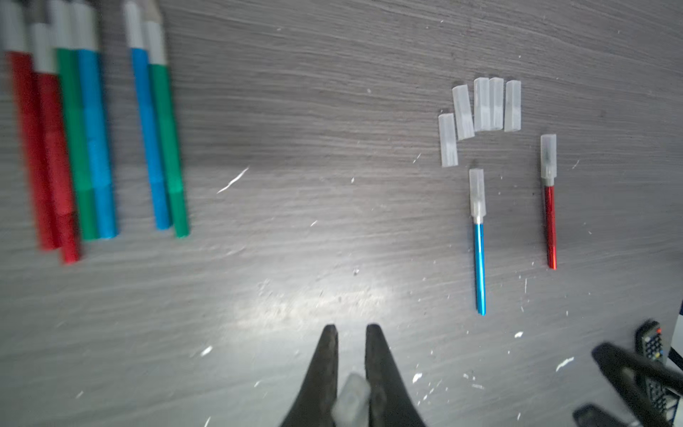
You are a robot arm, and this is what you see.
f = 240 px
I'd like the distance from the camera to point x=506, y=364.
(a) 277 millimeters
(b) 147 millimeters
a
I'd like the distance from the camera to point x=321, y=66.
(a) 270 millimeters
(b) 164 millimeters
b
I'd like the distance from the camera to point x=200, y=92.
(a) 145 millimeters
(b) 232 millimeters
a
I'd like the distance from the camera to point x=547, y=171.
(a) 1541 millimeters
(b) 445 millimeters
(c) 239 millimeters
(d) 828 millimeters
c
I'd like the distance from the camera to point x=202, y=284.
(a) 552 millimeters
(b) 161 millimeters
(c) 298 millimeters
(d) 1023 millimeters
b
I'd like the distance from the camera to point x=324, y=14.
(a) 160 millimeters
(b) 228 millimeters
a
